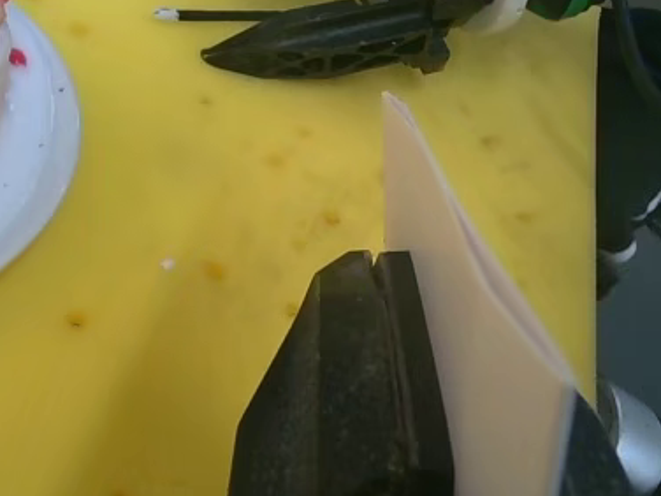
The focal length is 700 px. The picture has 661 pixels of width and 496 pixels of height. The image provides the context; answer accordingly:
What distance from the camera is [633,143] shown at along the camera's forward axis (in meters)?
0.29

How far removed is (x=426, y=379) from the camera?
62 millimetres

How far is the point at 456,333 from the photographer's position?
62 millimetres

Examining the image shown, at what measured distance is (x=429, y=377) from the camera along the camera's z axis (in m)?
0.06

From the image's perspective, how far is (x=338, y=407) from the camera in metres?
0.06

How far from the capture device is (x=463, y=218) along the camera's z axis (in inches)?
2.67

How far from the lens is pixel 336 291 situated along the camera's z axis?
70mm

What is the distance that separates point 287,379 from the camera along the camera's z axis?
0.210 feet
